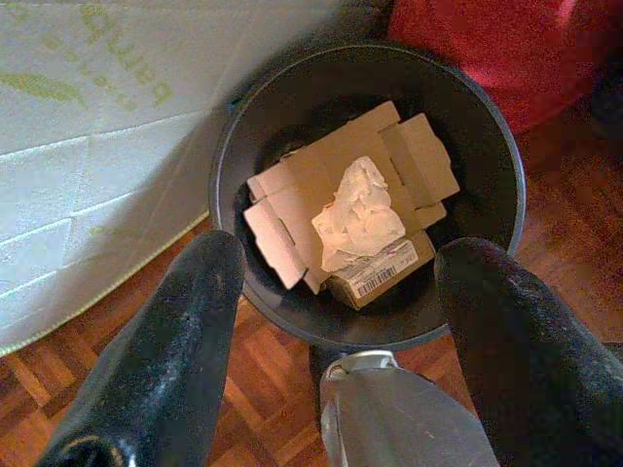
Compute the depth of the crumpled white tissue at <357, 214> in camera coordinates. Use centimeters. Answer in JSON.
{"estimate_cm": 48.2}
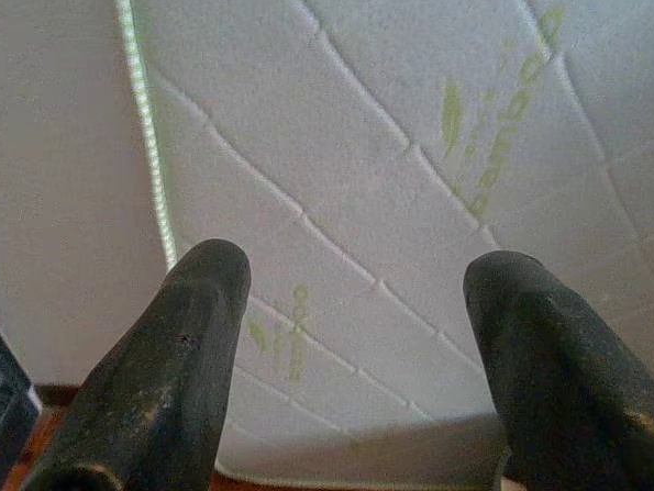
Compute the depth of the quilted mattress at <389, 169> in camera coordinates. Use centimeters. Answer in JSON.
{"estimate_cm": 36.1}
